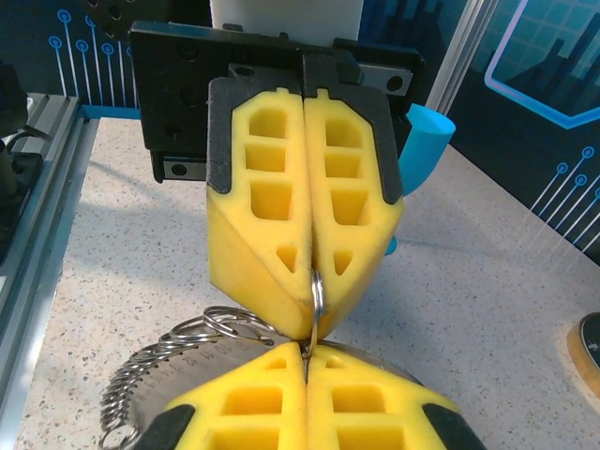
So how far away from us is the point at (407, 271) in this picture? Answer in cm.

Estimated at 44.2 cm.

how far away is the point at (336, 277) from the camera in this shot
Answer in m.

About 0.085 m.

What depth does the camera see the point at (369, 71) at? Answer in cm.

13.3 cm.

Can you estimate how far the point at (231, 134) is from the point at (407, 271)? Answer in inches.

About 15.1 in, straight-line.

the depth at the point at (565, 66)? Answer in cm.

59.7 cm from the camera.

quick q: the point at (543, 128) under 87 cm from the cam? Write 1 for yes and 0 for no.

1

